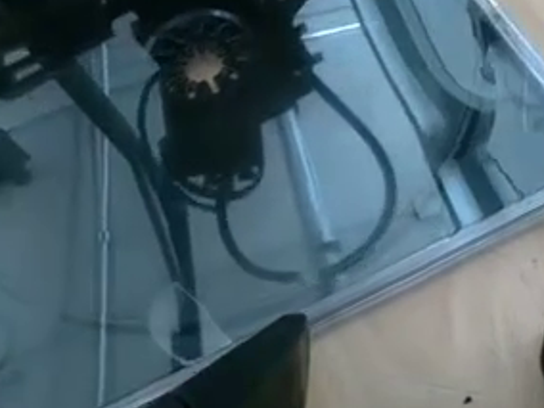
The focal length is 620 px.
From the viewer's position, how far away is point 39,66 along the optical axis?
0.173 meters

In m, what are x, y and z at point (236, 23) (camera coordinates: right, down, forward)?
(-0.008, -0.047, 0.168)

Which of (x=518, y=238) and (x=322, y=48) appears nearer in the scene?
(x=518, y=238)

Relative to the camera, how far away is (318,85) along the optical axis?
0.497ft

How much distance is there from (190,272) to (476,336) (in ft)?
0.199

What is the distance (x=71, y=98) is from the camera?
0.167 metres

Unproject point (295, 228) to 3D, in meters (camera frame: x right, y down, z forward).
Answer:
(0.006, 0.005, 0.134)

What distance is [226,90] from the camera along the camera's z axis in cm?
15.8

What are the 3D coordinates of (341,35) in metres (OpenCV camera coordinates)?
(0.018, -0.042, 0.157)

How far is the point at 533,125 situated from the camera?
0.130 m

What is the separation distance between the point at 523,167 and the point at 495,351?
0.132ft

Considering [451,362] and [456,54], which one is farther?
[456,54]

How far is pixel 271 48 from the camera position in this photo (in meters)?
0.161

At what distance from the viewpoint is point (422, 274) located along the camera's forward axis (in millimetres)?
120

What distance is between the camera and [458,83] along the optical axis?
141 millimetres

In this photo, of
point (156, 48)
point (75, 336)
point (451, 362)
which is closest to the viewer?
point (451, 362)

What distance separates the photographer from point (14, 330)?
0.459ft

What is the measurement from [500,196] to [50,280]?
0.098m

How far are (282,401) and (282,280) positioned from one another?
45 millimetres

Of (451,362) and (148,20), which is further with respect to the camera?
(148,20)

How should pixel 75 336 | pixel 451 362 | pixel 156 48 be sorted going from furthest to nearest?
pixel 156 48, pixel 75 336, pixel 451 362

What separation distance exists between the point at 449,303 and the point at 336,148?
0.148ft

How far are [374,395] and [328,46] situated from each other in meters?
0.087
